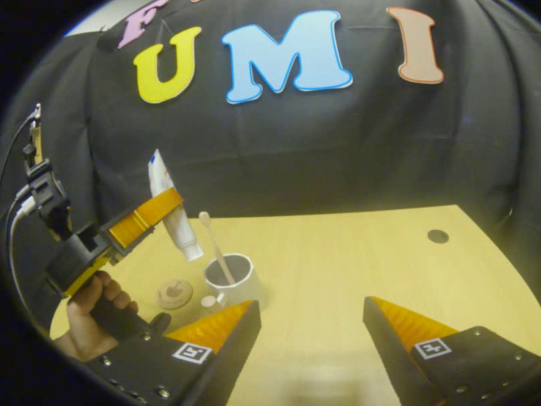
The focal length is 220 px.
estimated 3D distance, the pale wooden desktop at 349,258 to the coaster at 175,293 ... 37.0 cm
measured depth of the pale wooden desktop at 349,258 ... 39.9 cm
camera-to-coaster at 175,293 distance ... 37.8 cm
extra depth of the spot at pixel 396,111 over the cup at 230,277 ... 12.1 cm
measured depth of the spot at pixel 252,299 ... 29.9 cm
